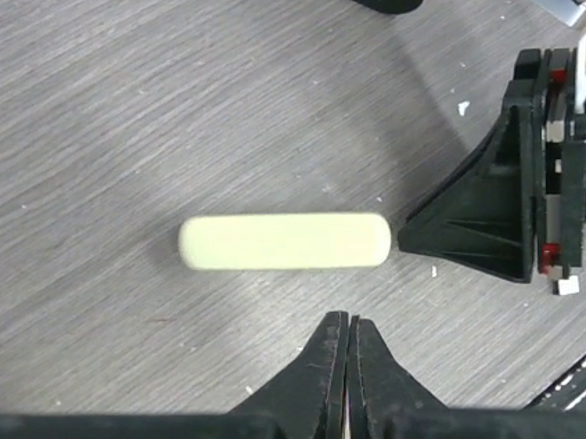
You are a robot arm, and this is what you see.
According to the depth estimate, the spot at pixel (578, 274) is 0.356m from the camera.
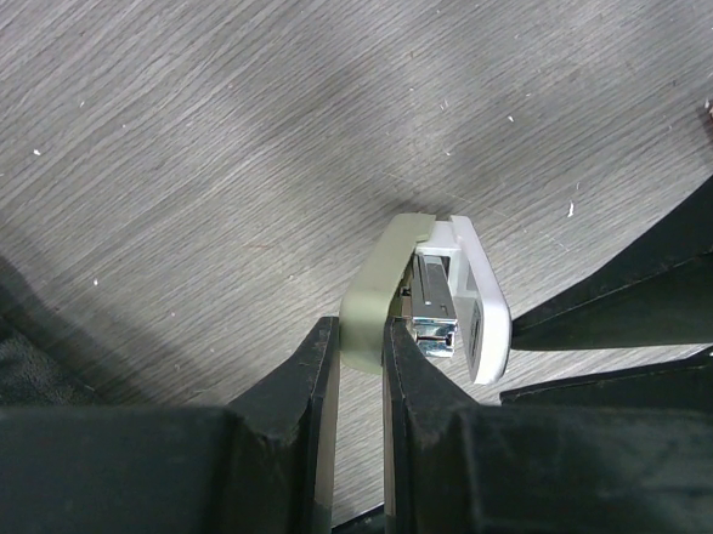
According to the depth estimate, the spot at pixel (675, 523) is 0.029m from the camera.
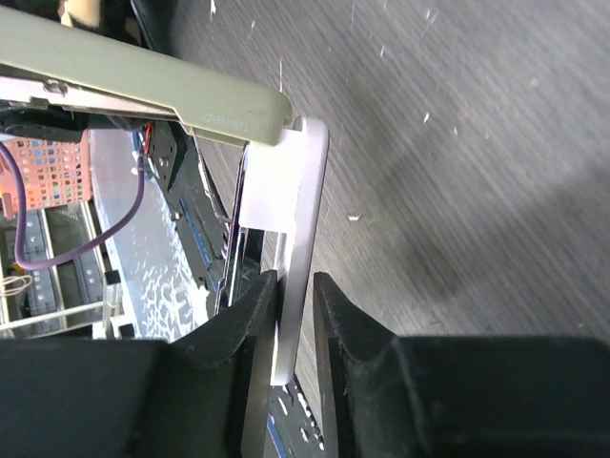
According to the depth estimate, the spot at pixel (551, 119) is 0.105m from the camera.
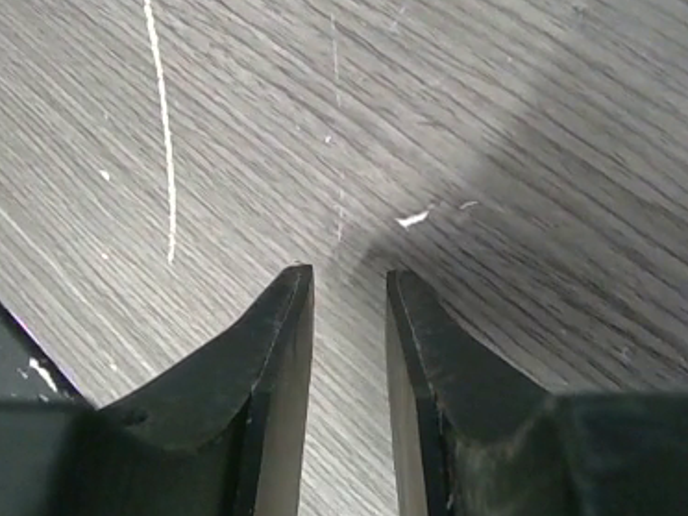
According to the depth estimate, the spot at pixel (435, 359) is 0.096m from the camera.
